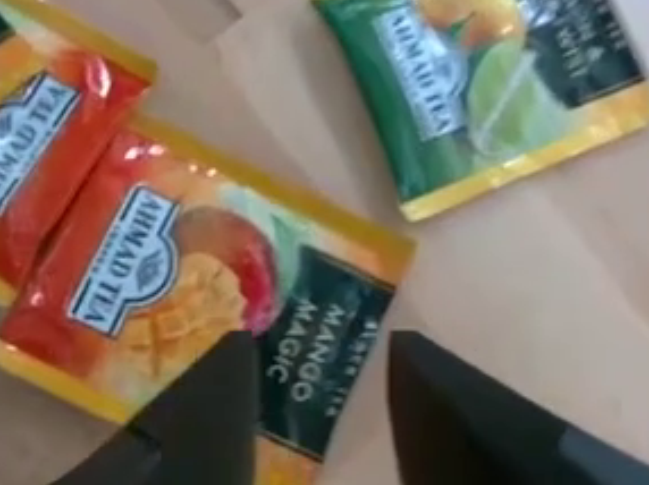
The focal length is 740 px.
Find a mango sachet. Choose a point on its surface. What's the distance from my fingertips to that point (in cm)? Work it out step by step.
Where the fingertips would meet: pixel (338, 374), depth ≈ 10.9 cm
Mango sachet: pixel (196, 252), depth ≈ 16.5 cm
Forward = object depth − fingertip depth = 16.5 − 10.9 = 5.6 cm
Right of the fingertips ≈ -2.6 cm
Down from the fingertips ≈ -1.8 cm
Total distance = √(forward² + right² + down²) = √(5.6² + (-2.6)² + (-1.8)²) = 6.4 cm
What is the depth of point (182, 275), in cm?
16.4
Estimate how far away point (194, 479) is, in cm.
6.4
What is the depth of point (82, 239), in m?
0.163
